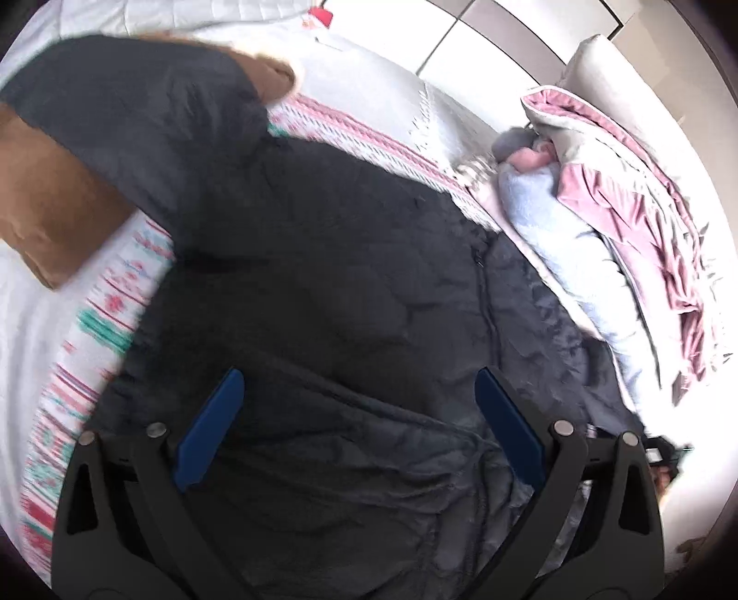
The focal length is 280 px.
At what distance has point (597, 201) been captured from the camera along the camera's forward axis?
339 mm

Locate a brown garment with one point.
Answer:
(50, 202)

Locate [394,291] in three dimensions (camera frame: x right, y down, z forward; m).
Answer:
(0.027, -0.003, 0.240)

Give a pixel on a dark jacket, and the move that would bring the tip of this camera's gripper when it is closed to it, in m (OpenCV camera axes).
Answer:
(322, 285), offset (-0.028, -0.041, 0.072)

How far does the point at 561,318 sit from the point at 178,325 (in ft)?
1.74

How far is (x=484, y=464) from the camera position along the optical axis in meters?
0.20

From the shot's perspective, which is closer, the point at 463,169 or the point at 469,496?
the point at 469,496

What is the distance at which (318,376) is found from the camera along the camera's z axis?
161 millimetres

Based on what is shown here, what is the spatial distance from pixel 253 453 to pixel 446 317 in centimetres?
20.5

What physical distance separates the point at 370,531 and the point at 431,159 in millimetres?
575

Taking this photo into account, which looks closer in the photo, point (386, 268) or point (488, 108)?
point (386, 268)

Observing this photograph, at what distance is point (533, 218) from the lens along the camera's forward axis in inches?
16.51

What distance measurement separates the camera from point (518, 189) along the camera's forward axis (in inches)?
16.07

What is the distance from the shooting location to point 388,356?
0.20 meters

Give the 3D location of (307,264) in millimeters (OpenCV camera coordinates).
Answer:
(-40, -22, 205)

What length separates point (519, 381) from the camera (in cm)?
26.8

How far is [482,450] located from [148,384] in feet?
0.83

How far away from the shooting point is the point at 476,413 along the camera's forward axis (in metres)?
0.22

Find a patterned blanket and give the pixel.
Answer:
(105, 323)
